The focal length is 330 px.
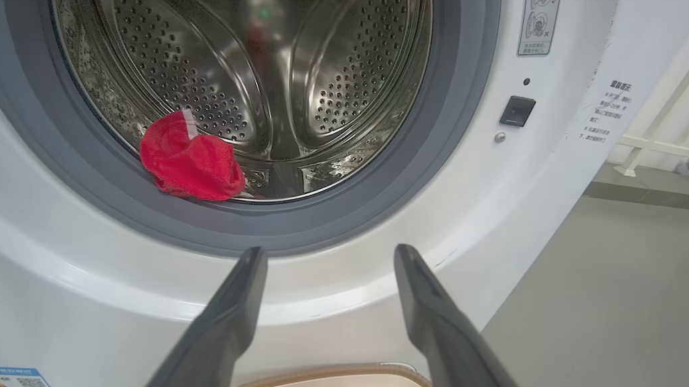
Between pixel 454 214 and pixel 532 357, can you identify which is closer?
pixel 454 214

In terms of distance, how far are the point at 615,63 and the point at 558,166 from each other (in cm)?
8.4

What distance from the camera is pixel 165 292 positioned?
317mm

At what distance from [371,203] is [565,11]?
19.8cm

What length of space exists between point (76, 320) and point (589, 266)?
1131 millimetres

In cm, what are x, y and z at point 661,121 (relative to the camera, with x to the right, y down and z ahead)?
(110.4, -25.1, 114.7)

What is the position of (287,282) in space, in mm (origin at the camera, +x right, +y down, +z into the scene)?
(-60, 95, 341)

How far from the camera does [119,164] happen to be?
27.9 cm

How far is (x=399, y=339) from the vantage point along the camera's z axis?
0.40 m

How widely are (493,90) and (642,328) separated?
2.826 feet

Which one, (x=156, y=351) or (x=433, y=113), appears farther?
(x=156, y=351)

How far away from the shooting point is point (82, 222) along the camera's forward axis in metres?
0.26

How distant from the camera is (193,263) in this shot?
305mm

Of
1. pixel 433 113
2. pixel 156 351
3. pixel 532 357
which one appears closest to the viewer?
pixel 433 113

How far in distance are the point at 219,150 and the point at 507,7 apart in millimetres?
275

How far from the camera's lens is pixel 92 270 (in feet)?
0.93

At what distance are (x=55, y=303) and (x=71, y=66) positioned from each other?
218 millimetres

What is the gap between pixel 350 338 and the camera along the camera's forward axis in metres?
0.39

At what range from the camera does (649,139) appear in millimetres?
1185

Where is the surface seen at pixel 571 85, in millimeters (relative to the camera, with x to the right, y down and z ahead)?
(170, -81, 250)

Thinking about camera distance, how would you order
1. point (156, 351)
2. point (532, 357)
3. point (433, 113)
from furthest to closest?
1. point (532, 357)
2. point (156, 351)
3. point (433, 113)

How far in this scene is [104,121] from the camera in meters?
0.29

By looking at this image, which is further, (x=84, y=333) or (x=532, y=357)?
(x=532, y=357)
